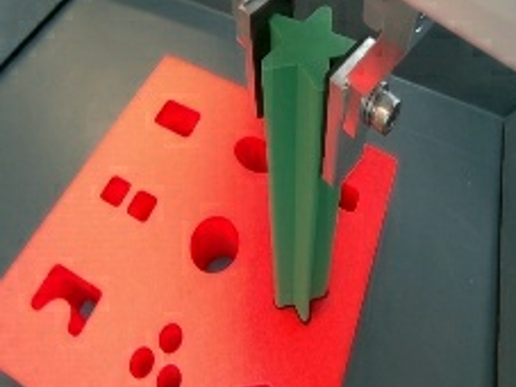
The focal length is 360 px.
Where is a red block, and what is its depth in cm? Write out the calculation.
Location: (142, 310)
Opposite edges: (49, 217), (345, 356)
Span in the image = √((345 - 49)² + (356 - 217)²) = 327 px
Real span ≈ 22.7 cm
Distance = focal length · real span / span in the image = 360 · 22.7 / 327 = 25.0 cm
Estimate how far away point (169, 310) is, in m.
0.236
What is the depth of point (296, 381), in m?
0.221
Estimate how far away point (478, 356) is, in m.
0.282
